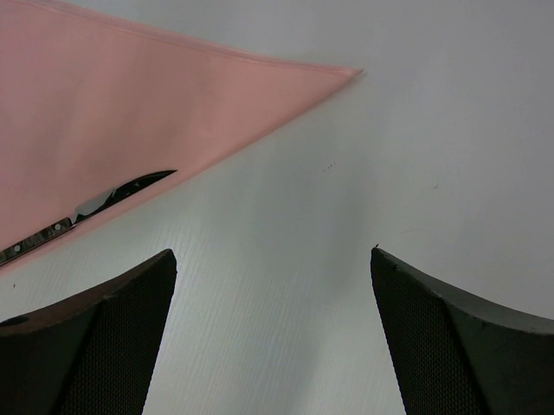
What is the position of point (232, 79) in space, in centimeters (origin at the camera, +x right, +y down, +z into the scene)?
(-4.6, -13.7, 35.8)

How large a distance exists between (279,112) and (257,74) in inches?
1.93

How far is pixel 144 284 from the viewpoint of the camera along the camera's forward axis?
115 millimetres

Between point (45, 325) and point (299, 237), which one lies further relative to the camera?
point (299, 237)

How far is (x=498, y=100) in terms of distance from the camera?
0.340m

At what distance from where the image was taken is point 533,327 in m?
0.066

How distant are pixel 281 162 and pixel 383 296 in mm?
229

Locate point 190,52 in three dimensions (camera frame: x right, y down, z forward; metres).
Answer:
(-0.092, -0.170, 0.366)

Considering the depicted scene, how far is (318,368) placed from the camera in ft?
1.029

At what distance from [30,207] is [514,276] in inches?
19.18

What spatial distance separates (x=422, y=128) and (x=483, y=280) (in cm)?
15.8

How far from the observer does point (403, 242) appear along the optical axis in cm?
32.5

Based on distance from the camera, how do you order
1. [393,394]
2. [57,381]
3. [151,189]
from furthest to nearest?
[151,189], [393,394], [57,381]

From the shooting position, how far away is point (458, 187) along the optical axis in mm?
330

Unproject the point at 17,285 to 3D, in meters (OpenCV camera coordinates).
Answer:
(-0.262, 0.079, 0.341)

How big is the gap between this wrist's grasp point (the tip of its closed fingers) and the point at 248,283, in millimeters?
188

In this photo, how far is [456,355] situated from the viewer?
0.079 metres

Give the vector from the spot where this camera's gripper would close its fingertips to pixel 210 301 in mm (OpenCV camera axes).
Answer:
(-61, 69, 179)

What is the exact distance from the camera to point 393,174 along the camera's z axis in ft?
1.100

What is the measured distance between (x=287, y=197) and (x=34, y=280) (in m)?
0.271

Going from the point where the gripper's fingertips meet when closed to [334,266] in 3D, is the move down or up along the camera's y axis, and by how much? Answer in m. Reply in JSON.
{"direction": "down", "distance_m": 0.035}

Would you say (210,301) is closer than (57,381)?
No

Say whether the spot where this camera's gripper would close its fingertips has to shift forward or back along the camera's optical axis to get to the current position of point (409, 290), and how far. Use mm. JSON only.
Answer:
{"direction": "back", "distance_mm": 43}

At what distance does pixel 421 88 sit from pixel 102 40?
1.151 feet

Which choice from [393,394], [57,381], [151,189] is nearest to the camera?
[57,381]

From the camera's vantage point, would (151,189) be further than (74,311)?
Yes

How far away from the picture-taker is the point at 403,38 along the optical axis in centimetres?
35.5
